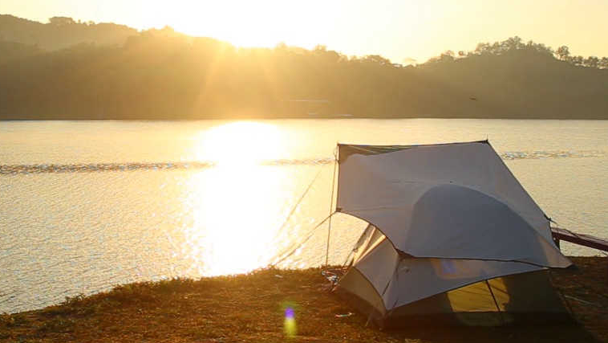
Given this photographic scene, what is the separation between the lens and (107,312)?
459 inches

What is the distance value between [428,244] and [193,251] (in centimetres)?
1120

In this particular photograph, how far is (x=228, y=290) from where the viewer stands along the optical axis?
1342 centimetres

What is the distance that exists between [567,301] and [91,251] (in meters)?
13.2

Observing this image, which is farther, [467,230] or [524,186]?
[524,186]

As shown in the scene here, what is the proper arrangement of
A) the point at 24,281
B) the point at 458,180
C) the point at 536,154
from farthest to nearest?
the point at 536,154, the point at 24,281, the point at 458,180

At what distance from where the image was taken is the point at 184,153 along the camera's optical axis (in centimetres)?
5433

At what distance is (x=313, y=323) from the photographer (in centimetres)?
1105

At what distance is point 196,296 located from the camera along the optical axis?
1285 centimetres

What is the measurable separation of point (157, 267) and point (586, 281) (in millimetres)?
10330

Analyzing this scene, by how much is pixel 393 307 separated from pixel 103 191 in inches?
977

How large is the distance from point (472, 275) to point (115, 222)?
1697 centimetres

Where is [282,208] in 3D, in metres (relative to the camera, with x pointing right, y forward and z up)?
(-0.92, 29.47, -1.56)

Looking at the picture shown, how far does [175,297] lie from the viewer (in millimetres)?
12764

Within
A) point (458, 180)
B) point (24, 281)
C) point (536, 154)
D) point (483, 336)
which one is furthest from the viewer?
point (536, 154)

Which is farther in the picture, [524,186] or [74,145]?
[74,145]

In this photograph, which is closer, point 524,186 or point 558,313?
point 558,313

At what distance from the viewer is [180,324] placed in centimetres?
1094

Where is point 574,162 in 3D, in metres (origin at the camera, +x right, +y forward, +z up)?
(19.29, 51.28, 0.63)

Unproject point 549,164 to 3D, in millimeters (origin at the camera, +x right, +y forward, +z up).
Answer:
(16948, 49499, 501)

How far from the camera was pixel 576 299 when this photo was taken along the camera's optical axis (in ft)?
40.9

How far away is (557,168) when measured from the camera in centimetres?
4674

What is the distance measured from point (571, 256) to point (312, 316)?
880 cm
